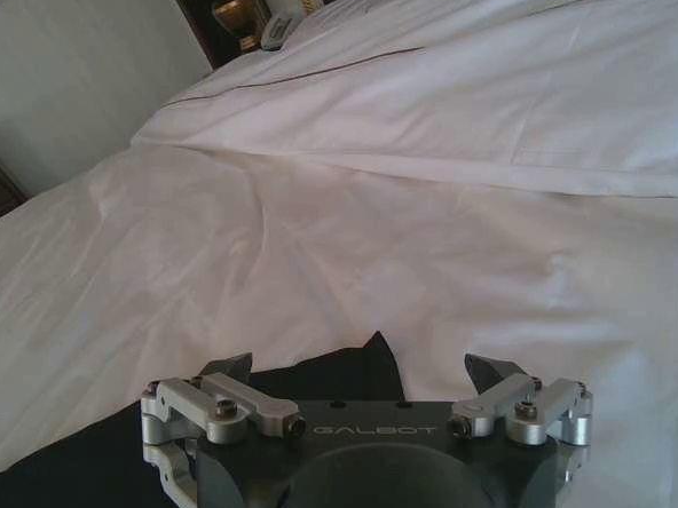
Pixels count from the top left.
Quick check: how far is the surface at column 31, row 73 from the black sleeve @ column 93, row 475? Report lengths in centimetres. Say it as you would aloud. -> Three hundred twenty-seven centimetres
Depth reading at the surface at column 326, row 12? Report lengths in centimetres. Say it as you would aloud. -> One hundred sixty-two centimetres
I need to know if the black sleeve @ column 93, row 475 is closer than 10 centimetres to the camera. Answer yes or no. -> No
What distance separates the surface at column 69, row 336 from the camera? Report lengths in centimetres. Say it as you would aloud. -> Fifty centimetres
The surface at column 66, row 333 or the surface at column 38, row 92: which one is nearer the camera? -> The surface at column 66, row 333
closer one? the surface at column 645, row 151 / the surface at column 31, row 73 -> The surface at column 645, row 151
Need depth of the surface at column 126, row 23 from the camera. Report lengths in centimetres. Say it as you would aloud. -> Two hundred ninety-eight centimetres
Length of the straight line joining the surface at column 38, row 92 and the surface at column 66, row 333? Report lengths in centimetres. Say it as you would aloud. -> Three hundred two centimetres
